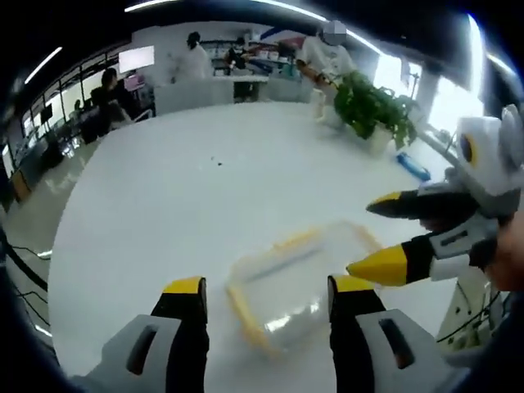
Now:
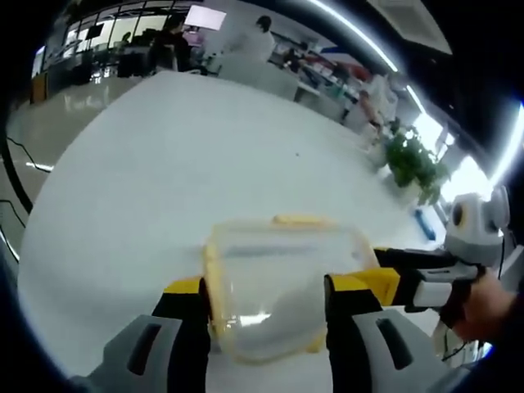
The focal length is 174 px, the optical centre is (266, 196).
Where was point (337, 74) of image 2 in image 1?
[284, 53]
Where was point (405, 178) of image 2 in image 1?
[367, 127]
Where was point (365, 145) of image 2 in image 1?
[318, 112]
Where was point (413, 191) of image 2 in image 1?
[382, 137]
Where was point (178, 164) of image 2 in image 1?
[119, 222]
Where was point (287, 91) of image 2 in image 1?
[224, 96]
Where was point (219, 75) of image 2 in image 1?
[156, 113]
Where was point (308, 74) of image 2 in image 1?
[258, 65]
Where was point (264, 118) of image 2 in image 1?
[192, 140]
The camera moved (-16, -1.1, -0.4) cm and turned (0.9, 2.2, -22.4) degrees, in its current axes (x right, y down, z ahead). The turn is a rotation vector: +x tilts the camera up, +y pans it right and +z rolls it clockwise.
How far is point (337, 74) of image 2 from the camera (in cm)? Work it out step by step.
In image 1: (284, 53)
Lens distortion: too large to triangulate
Depth: about 352.9 cm
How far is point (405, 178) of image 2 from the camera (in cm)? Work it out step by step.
In image 1: (367, 127)
Lens distortion: too large to triangulate
Depth: about 55.0 cm
